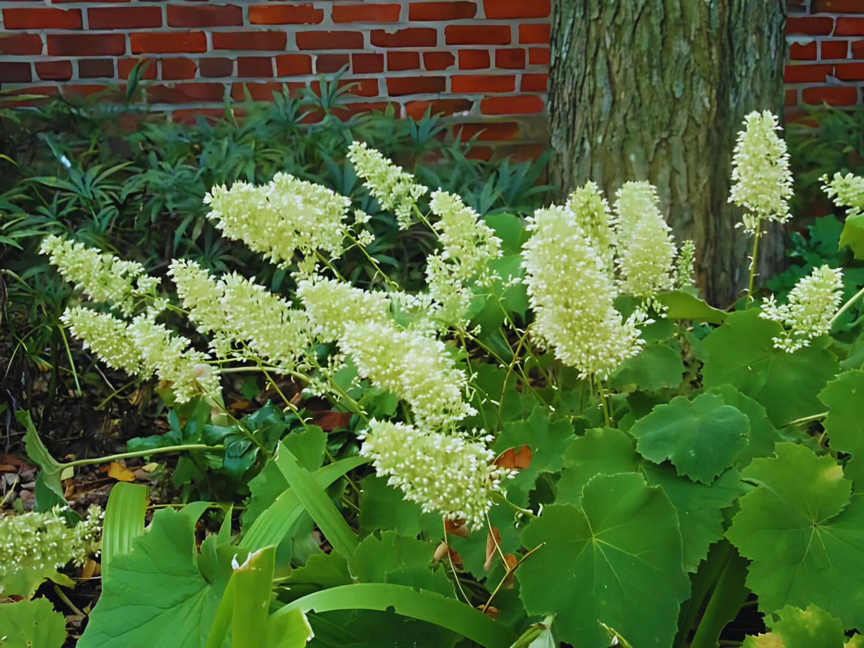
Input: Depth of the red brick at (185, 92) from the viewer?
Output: The camera is separated from the red brick at (185, 92) by 2.94m.
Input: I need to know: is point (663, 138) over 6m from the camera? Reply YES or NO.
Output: NO
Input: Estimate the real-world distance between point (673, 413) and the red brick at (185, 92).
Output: The straight-line distance between point (673, 413) and the red brick at (185, 92) is 2.03m.
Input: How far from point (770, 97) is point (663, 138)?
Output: The real-world distance between point (663, 138) and point (770, 97) is approximately 0.25m.
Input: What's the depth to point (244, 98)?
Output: Point (244, 98) sits 2.95m from the camera.
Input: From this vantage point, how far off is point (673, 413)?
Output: The depth of point (673, 413) is 1.23m.
